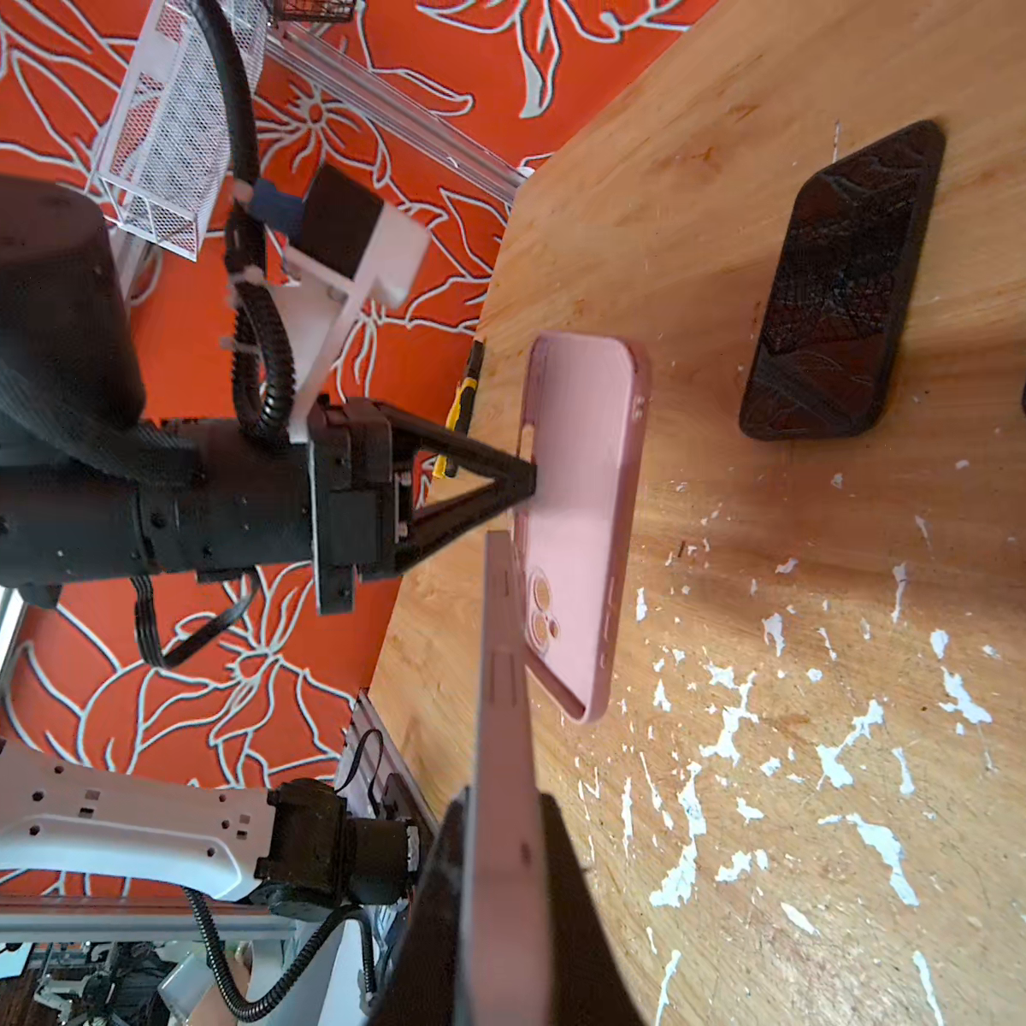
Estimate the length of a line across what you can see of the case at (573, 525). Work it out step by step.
Actual size ≈ 15.0 cm
Endpoints: (557, 701), (591, 335)
Size in the image = √((591 - 557)² + (701 - 335)²) = 368 px
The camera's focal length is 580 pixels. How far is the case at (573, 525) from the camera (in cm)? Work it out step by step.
Depth = focal length × actual size / size in the image = 580 × 15.0 / 368 = 23.6 cm
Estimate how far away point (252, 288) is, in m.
0.199
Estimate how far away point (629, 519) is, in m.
0.214
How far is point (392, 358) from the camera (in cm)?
82.1
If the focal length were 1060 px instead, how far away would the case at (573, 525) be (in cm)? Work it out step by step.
Depth = focal length × actual size / size in the image = 1060 × 15.0 / 368 = 43.2 cm
